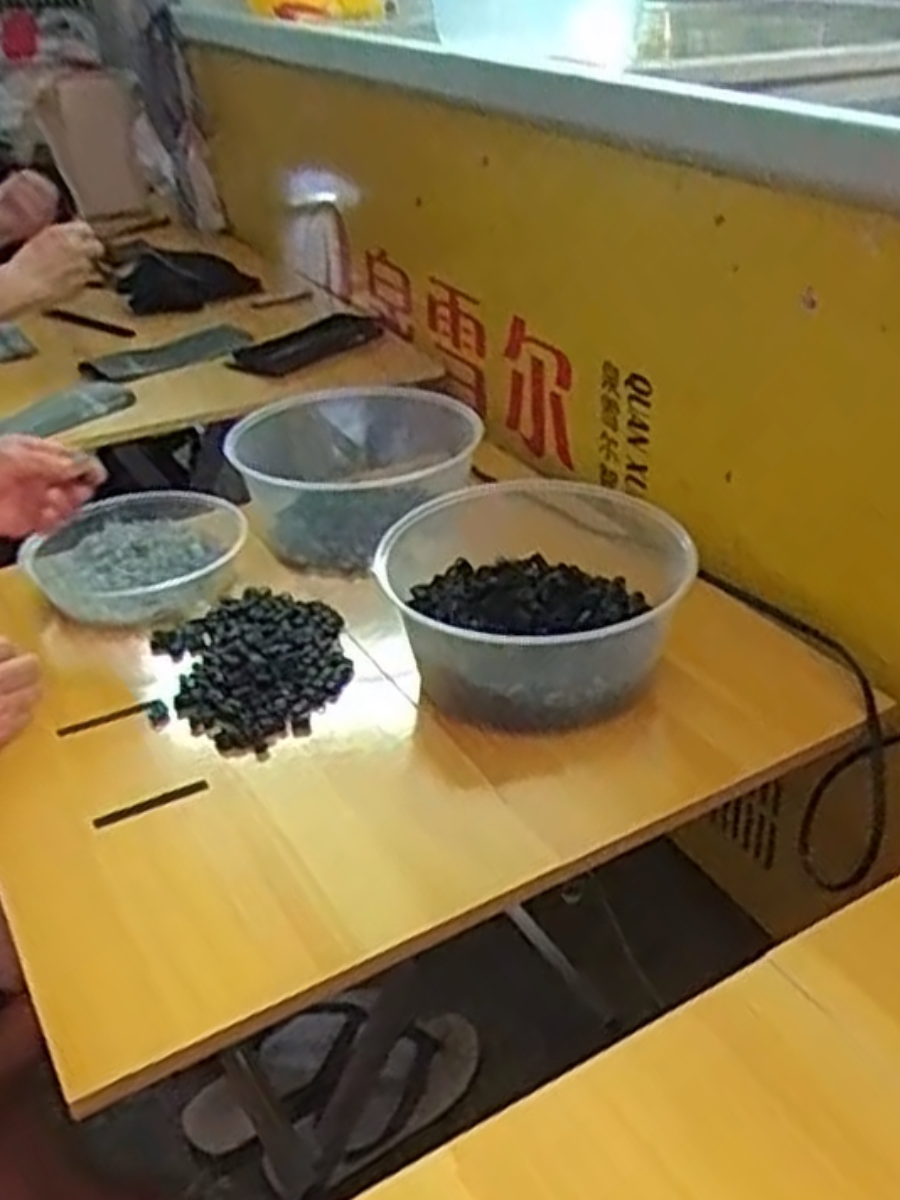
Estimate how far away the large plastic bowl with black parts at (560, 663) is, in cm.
87.6
